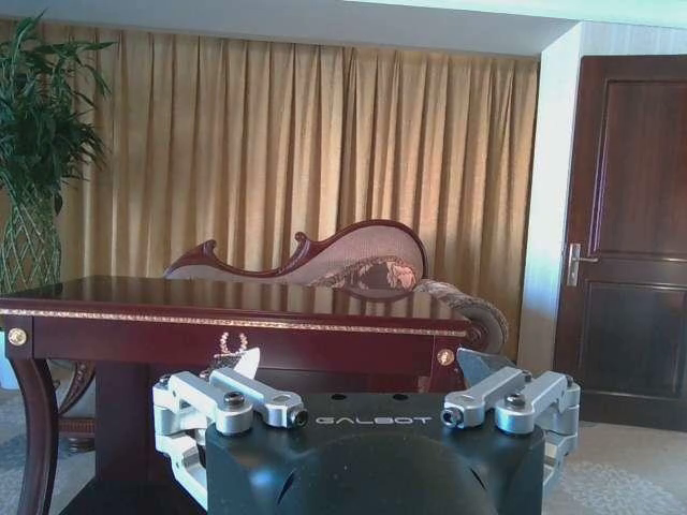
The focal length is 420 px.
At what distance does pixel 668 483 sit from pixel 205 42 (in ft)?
12.25

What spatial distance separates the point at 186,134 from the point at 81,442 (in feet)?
7.07

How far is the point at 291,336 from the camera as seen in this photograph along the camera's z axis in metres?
1.06

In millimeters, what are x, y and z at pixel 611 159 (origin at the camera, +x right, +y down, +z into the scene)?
(1488, -550, 2281)

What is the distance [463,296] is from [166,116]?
2.50 meters

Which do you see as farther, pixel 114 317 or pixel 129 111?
pixel 129 111

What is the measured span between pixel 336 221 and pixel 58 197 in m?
1.83

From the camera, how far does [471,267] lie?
3291mm

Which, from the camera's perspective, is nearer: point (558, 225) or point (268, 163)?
point (558, 225)

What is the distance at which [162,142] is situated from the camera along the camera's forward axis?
310.2cm

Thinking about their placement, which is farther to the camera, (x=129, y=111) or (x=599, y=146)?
(x=129, y=111)

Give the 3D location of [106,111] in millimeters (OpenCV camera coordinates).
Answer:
(-1707, -1094, 3062)

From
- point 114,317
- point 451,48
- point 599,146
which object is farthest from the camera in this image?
point 451,48

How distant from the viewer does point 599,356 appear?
235.2cm

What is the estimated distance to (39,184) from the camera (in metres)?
2.42

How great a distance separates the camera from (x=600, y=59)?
2.26 meters

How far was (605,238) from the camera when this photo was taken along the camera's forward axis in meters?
2.31

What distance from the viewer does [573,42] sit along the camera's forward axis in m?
2.41

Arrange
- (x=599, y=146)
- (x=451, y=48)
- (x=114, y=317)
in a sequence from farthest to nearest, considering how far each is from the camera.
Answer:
(x=451, y=48) → (x=599, y=146) → (x=114, y=317)

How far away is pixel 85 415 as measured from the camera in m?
1.79

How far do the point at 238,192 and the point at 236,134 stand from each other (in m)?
0.43

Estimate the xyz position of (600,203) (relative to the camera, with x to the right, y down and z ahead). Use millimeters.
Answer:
(1442, -312, 2303)

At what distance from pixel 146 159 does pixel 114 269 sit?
0.86 m
